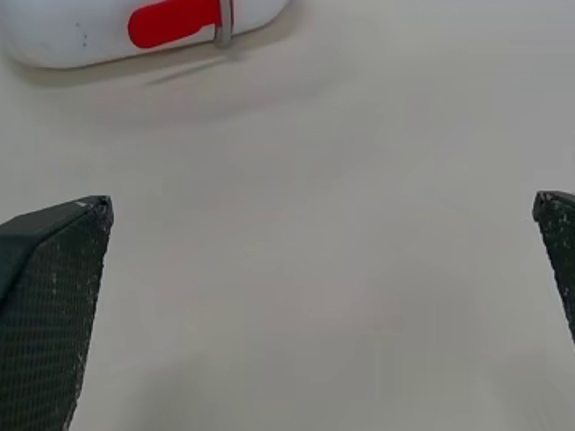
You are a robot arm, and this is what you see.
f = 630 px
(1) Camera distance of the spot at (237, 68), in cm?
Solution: It's 22.1cm away.
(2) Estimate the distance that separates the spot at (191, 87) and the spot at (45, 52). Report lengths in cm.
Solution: The distance is about 4.9cm.
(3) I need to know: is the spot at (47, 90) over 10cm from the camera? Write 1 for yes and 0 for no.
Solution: 1
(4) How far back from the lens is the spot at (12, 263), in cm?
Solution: Around 7.0cm.
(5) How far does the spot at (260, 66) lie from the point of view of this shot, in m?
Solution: About 0.220m.
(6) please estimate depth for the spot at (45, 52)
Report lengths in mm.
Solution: Its depth is about 200mm.
